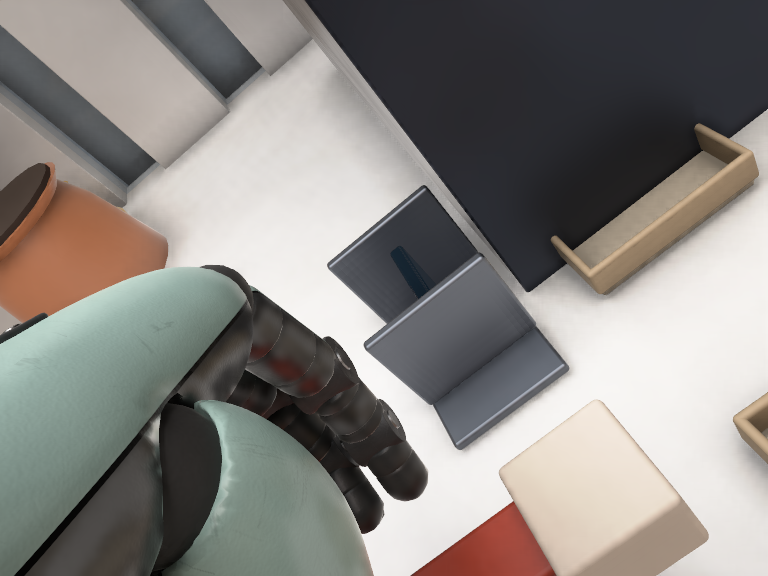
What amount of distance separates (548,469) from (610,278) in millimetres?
160

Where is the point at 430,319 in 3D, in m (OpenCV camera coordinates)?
(0.021, 0.014, 0.293)

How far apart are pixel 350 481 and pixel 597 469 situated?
0.070 metres

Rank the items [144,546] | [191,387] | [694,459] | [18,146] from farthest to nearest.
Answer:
[18,146] > [694,459] > [191,387] > [144,546]

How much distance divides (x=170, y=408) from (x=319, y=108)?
56.0cm

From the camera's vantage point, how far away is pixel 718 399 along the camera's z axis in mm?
256

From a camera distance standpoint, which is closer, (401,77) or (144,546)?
(144,546)

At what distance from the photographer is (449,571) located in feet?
0.568

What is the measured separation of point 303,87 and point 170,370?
0.617 meters

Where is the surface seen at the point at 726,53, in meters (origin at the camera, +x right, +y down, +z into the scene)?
(0.156, -0.107, 0.294)

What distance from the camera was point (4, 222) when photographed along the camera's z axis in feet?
1.769

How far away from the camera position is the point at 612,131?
0.981ft

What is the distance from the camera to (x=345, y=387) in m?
0.173

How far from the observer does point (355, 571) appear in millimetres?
99

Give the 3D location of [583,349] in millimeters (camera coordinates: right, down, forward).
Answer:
(94, 29, 304)

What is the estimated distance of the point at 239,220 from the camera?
0.579m

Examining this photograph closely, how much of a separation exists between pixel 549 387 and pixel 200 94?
22.55 inches

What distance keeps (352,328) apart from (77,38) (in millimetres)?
474

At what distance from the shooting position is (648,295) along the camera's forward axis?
0.300 metres

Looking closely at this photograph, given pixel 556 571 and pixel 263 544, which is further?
pixel 556 571

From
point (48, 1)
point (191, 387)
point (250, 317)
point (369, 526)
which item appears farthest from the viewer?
point (48, 1)

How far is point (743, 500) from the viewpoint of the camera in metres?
0.231

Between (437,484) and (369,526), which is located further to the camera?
(437,484)
